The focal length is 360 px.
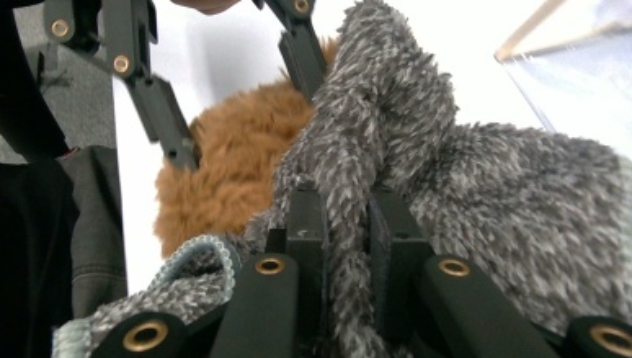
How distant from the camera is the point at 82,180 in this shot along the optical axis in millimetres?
346

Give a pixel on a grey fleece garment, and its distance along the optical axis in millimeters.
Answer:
(484, 201), 97 millimeters

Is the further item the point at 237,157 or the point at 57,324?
the point at 57,324

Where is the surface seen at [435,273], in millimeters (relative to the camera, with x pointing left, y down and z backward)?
(-22, 17, -65)

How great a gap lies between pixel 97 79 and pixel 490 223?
1.394 meters

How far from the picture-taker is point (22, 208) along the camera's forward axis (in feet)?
0.999

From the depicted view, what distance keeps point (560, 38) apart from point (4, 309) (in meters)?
0.492

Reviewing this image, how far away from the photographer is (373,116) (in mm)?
94

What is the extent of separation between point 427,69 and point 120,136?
0.237 metres

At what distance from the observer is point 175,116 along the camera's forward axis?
133 mm

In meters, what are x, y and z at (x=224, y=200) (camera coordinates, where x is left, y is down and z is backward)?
(0.035, 0.008, -0.135)

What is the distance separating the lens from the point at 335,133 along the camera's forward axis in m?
0.094

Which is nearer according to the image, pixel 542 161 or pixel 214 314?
pixel 214 314

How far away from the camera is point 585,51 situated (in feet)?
1.003

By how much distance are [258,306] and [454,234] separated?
5.9 centimetres

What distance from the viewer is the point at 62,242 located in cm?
30.1

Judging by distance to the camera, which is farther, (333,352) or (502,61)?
(502,61)

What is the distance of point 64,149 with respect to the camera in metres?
0.483
